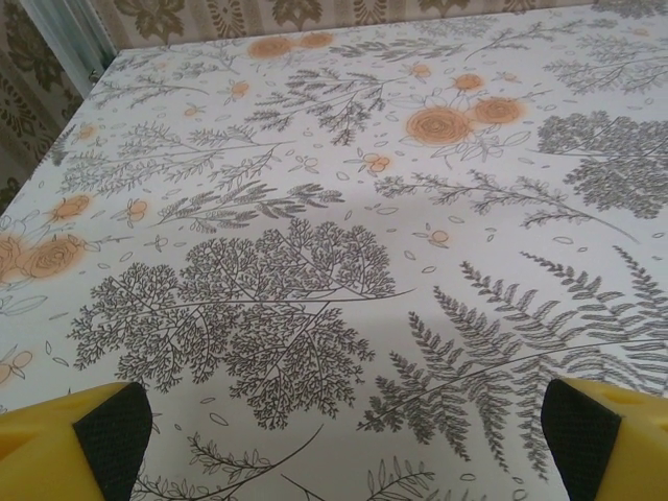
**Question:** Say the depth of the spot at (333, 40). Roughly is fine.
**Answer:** approx. 35 centimetres

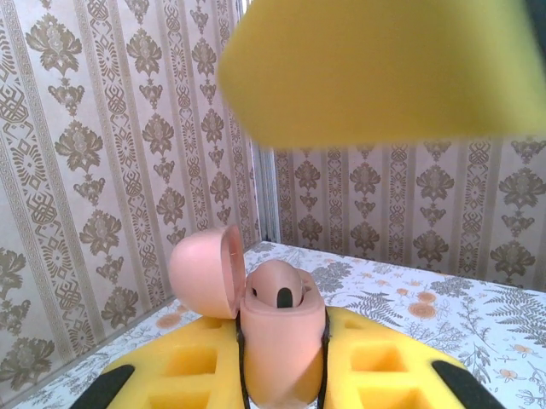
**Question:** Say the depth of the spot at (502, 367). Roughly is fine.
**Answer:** approx. 40 centimetres

